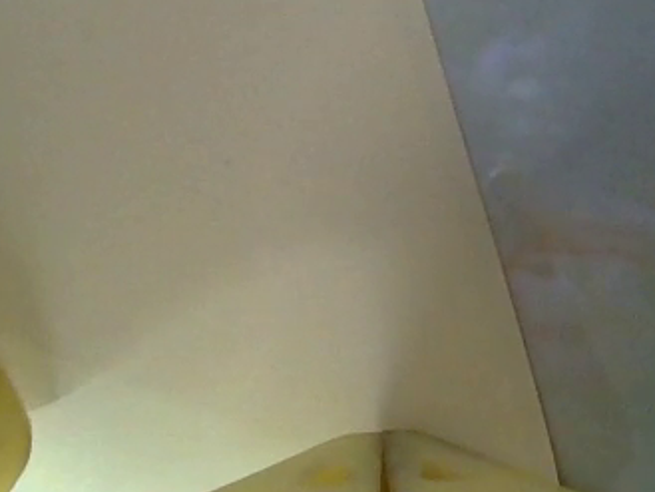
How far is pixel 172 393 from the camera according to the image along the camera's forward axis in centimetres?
11.0

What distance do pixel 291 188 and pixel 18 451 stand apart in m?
0.048

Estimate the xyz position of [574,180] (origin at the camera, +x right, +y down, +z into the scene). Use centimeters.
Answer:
(1.9, -0.5, 5.9)

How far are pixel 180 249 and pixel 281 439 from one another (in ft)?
0.092

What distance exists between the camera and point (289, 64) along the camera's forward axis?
74mm

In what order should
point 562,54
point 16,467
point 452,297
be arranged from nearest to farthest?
point 562,54 → point 452,297 → point 16,467

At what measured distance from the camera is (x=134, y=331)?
0.352 feet

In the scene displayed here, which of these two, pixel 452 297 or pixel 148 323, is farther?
pixel 148 323

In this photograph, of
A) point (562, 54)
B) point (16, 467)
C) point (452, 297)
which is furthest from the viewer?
point (16, 467)

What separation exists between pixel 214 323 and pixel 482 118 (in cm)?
4.9

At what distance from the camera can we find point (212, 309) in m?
0.097

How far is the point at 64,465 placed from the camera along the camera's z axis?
0.443 feet

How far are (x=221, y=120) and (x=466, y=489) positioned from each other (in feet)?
0.146

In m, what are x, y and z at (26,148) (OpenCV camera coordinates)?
(-0.038, -0.013, 0.100)

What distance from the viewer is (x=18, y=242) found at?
11.0 centimetres

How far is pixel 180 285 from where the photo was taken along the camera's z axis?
0.098m

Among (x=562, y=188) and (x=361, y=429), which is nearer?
(x=562, y=188)

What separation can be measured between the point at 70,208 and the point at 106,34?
26 millimetres

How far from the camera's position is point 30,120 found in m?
0.097

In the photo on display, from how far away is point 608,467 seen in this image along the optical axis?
7.2 cm

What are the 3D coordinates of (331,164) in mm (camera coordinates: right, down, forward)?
(0, -8, 77)

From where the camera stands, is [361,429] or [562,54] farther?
[361,429]

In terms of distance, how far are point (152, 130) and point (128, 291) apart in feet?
0.084
